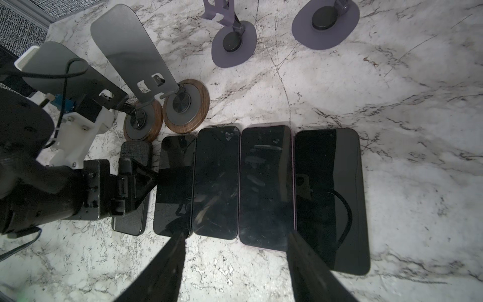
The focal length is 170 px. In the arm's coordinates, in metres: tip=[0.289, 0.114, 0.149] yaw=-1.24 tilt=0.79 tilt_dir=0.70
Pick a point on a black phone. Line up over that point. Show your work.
Black phone: at (215, 199)
Going straight down, the gripper lands at: (267, 214)
Offset right in the picture ≈ -0.073 m
Offset up in the picture ≈ 0.016 m
Picture right, in the arm's axes = (cos(yaw), sin(yaw)) = (cos(-1.24), sin(-1.24)) = (0.325, -0.946)
Picture up, in the arm's axes = (-sin(yaw), cos(yaw)) = (0.946, 0.325)
Move = offset right × picture right + offset up × picture up = -0.073 × (0.325, -0.946) + 0.016 × (0.946, 0.325) = (-0.009, 0.074) m
Goal = tip + move = (0.289, 0.114) + (-0.009, 0.074) = (0.280, 0.188) m
Length of the move = √((-0.009)² + 0.074²) = 0.075 m
Lined up before moving (within 0.02 m)? 0.075 ≥ 0.02, so no
